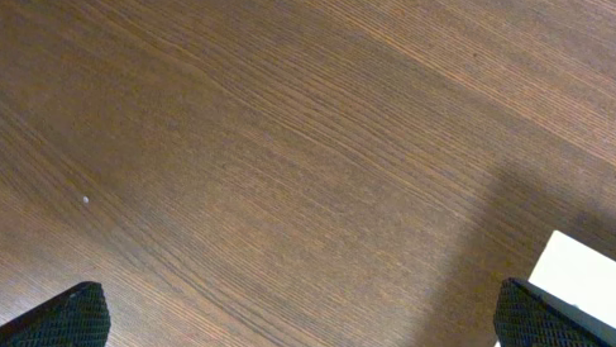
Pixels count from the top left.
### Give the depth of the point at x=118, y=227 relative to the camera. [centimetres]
36.0 centimetres

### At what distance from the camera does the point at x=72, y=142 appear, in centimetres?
36.7 centimetres

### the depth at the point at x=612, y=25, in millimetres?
346 millimetres

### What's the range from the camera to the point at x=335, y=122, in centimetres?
35.5 centimetres

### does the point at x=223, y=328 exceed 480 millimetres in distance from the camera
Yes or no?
No

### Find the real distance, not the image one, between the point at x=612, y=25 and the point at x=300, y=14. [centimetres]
27.0 centimetres

